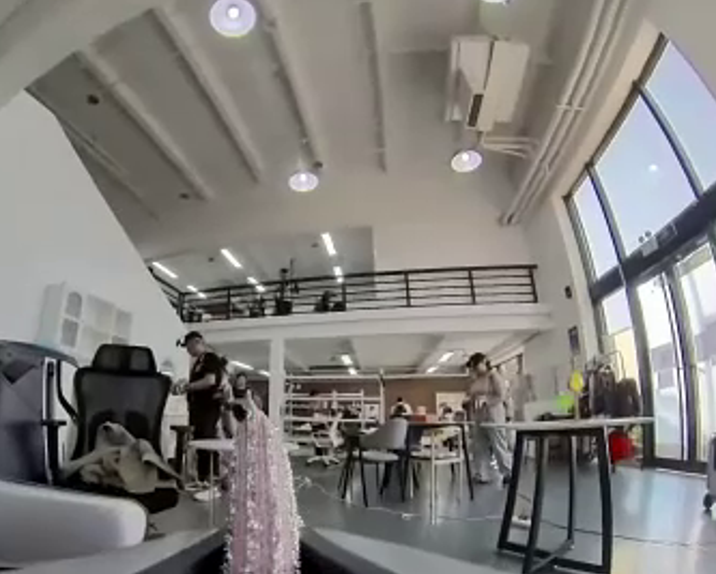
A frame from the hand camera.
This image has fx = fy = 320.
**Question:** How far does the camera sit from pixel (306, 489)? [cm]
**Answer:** Approximately 282.2 cm.

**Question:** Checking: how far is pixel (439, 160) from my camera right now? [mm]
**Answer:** Approximately 7141 mm.

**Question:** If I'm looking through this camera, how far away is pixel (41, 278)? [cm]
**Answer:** Approximately 201.0 cm.

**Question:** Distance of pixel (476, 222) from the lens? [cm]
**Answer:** Approximately 707.6 cm.

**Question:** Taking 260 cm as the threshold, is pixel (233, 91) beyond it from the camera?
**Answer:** Yes.

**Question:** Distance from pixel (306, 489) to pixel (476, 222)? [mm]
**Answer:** Approximately 6185 mm.

